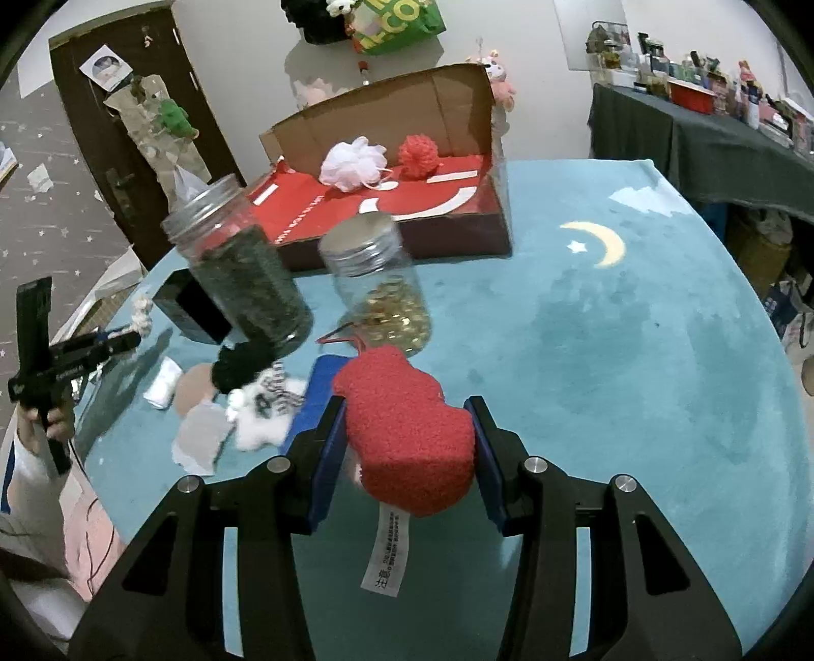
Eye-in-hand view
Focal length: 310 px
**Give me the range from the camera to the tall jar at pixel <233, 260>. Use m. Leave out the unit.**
0.166

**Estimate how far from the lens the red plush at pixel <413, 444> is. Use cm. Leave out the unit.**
9.2

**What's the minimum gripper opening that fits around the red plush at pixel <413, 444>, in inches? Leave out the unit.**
1.6

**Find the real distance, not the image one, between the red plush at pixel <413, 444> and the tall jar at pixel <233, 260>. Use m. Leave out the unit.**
0.150

